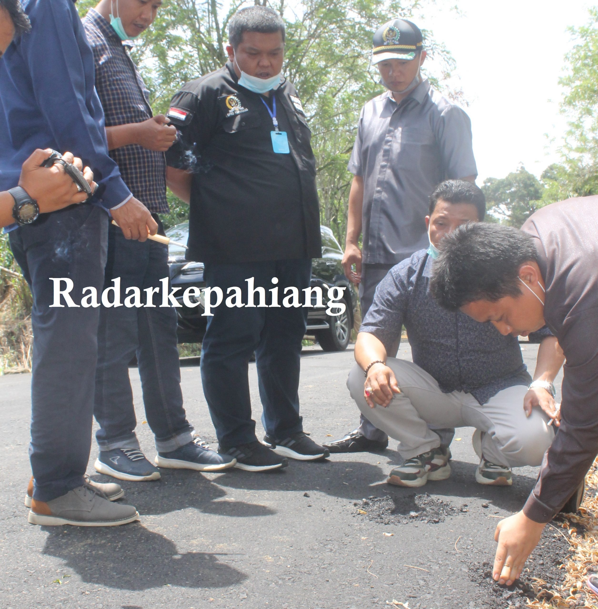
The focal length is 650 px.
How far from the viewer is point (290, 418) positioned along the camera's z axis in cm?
343

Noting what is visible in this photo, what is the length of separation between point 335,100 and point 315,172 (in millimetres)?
16788

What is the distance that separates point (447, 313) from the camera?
119 inches

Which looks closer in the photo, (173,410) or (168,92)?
(173,410)

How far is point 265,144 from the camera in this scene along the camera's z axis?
331 centimetres

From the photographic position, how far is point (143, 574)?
6.68 ft

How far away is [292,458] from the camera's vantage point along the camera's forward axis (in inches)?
134

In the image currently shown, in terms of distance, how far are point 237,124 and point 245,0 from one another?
1615cm

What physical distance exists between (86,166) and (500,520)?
80.1 inches

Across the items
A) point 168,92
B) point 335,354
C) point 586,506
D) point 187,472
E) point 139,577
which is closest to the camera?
point 139,577

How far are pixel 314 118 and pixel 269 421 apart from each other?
16.5 meters

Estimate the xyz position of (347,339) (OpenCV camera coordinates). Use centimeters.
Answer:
(70, 51, 932)

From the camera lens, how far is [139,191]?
306cm

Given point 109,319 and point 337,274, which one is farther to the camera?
point 337,274

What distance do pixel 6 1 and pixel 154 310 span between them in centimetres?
144

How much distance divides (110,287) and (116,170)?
24.8 inches

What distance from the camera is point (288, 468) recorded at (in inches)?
128

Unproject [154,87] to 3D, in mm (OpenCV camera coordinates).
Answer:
(-3531, -5320, 15875)

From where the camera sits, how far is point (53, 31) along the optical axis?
2211 millimetres

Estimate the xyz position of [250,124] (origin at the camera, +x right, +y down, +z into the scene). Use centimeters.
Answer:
(-24, -91, 327)

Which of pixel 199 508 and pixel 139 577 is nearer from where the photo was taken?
pixel 139 577

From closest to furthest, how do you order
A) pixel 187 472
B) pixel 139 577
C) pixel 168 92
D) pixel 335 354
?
pixel 139 577, pixel 187 472, pixel 335 354, pixel 168 92

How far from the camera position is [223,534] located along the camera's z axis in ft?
7.79
